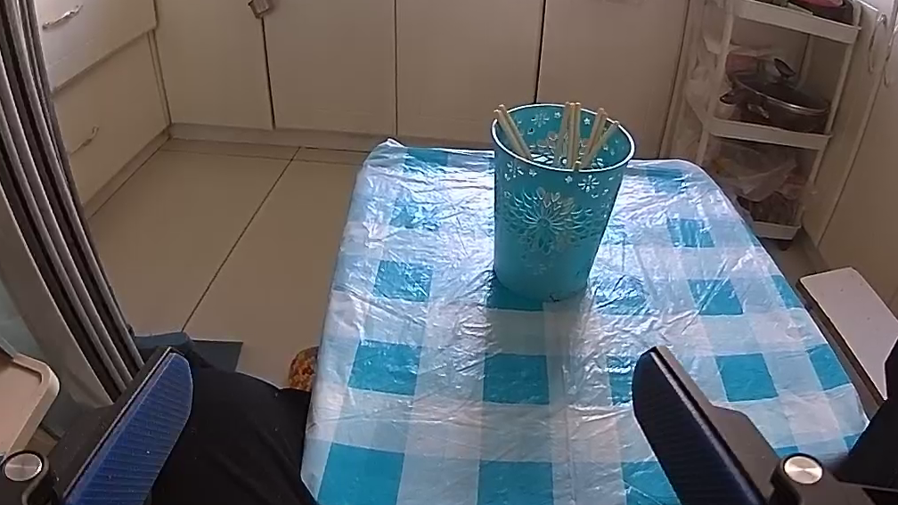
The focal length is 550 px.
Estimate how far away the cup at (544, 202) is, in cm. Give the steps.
Real size ≈ 10.8 cm
Edge pixels: (495, 185), (608, 224)
Apparent size = √((608 - 495)² + (224 - 185)²) = 120 px
Depth = focal length × real size / apparent size = 550 × 10.8 / 120 = 49.5 cm
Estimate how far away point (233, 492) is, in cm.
29.5
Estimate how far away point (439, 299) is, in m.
0.519
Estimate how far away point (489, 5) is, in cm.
127.2
